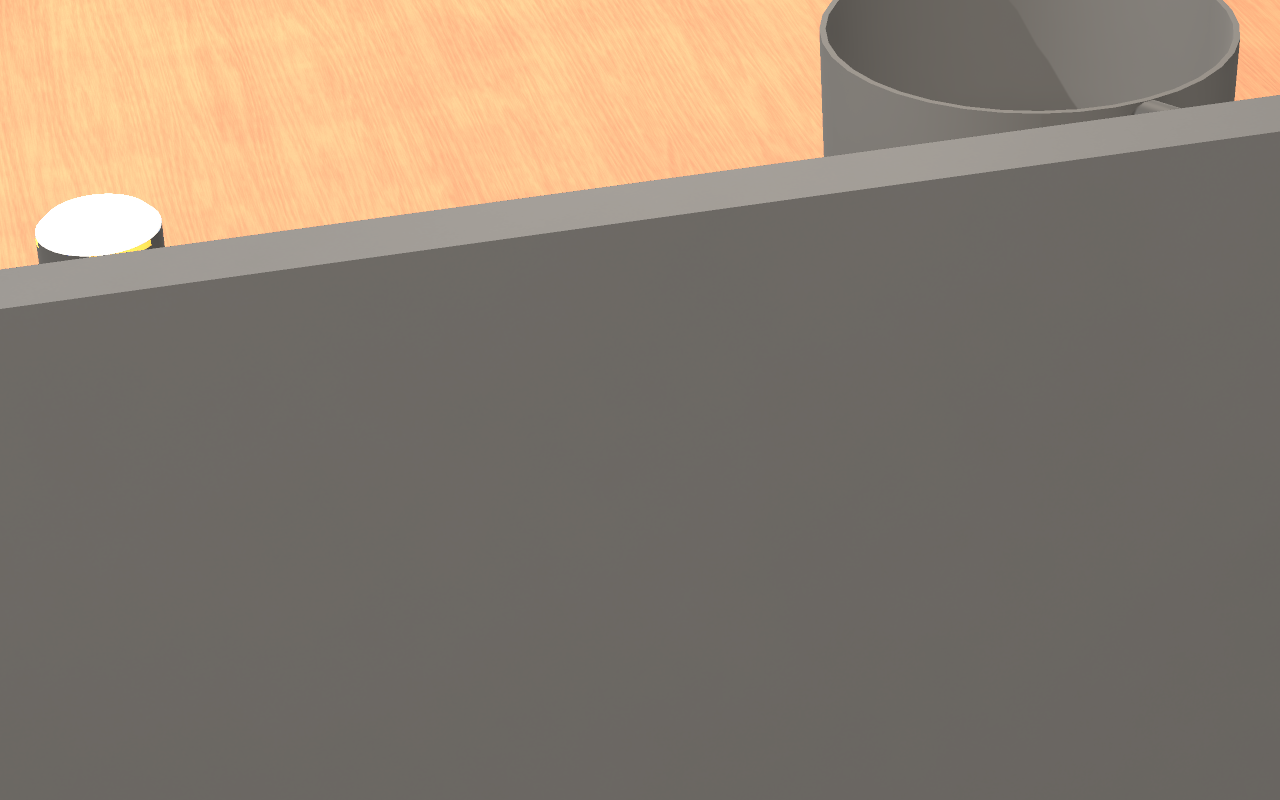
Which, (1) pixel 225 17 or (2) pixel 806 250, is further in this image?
(1) pixel 225 17

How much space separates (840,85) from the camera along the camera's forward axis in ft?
5.02

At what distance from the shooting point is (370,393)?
0.77m

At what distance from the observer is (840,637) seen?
83.6cm

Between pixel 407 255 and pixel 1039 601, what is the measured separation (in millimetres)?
202

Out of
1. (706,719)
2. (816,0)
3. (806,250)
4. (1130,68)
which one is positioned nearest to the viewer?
(806,250)

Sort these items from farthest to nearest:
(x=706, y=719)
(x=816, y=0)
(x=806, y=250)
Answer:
1. (x=816, y=0)
2. (x=706, y=719)
3. (x=806, y=250)

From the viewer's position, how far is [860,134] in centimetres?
152.5

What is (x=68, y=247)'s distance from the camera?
134.7 centimetres

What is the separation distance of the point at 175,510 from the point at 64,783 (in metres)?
0.08

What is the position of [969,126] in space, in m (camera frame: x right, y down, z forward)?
(0.150, -0.125, 1.479)

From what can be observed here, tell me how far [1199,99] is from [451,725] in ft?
2.55

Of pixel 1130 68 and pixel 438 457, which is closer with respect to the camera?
pixel 438 457

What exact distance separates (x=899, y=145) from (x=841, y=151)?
1.93 inches

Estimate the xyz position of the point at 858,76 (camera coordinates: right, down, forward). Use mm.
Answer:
(102, -150, 1511)

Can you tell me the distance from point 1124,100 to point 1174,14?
0.06m

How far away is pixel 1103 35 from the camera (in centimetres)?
164.7

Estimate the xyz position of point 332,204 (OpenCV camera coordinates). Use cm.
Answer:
(-15.8, -10.1, 167.4)

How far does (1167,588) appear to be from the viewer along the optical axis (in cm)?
85.4

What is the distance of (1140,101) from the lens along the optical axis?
58.12 inches

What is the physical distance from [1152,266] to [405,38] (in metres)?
1.10

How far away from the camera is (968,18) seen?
1.65 meters
